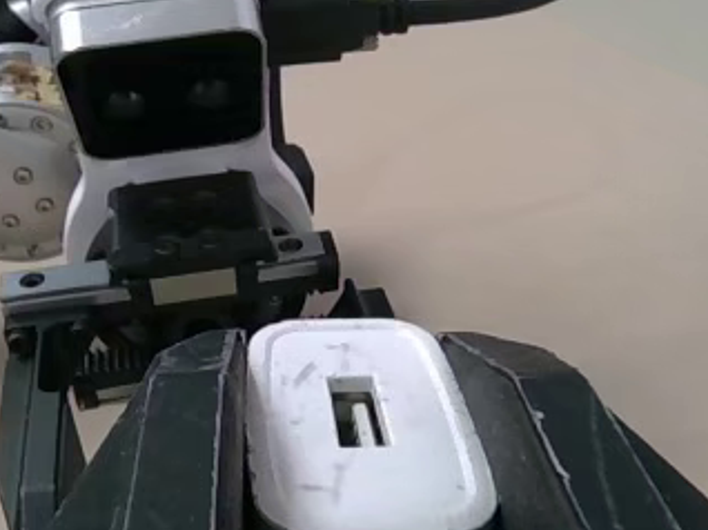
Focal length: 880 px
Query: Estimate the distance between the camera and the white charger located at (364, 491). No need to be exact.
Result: 8 centimeters
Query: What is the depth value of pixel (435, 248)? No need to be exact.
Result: 36 centimeters
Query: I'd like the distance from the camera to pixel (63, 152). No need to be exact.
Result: 27 centimeters
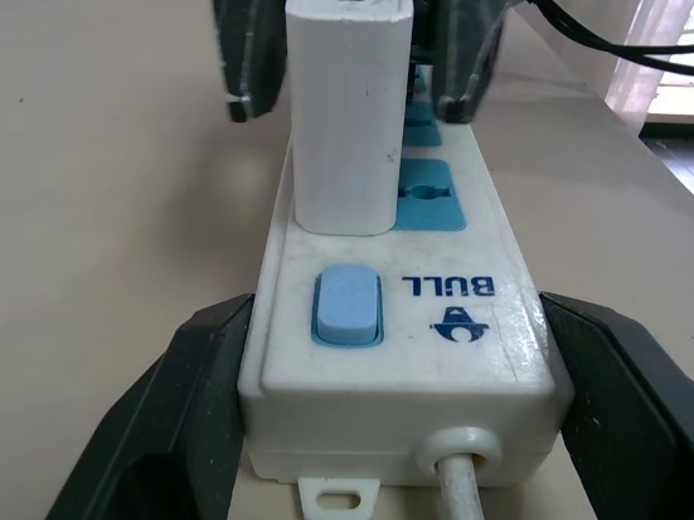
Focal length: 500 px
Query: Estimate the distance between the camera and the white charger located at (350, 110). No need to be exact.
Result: 9 centimeters
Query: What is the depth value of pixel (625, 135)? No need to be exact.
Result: 22 centimeters
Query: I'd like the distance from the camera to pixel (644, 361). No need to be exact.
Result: 7 centimeters
